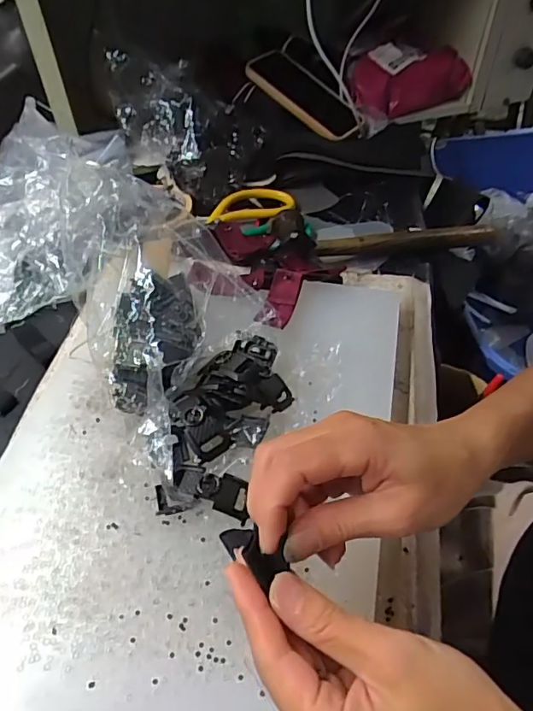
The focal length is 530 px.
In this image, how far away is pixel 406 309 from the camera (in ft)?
1.55

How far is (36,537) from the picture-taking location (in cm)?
32.7

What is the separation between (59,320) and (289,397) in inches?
10.55

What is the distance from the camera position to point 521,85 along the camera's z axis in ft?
2.57

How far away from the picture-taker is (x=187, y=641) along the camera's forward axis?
0.29 meters

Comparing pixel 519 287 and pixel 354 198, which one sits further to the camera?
pixel 519 287

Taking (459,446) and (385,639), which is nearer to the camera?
(385,639)

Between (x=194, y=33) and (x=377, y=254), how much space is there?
41.4cm

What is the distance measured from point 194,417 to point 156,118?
16.82 inches

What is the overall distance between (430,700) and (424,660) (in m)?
0.01

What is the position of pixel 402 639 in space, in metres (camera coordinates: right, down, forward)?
(0.055, 0.115, 0.214)

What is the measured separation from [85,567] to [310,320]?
24.3cm

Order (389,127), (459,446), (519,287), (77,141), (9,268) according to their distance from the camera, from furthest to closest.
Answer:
(519,287) > (389,127) > (77,141) > (9,268) > (459,446)

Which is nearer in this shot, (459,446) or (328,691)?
(328,691)

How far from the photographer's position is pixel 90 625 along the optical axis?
11.55 inches

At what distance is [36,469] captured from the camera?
357 mm

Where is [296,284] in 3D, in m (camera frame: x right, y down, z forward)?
(0.026, -0.061, 0.452)

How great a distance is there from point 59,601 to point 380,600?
187 millimetres

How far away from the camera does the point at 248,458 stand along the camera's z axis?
0.35 meters

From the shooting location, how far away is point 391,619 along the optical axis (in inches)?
12.27

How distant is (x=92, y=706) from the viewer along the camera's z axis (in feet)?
0.88

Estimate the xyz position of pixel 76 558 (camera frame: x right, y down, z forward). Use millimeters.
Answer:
(-114, 122, 318)

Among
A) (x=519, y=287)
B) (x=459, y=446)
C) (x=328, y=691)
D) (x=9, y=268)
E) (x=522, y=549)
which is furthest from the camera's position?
(x=519, y=287)
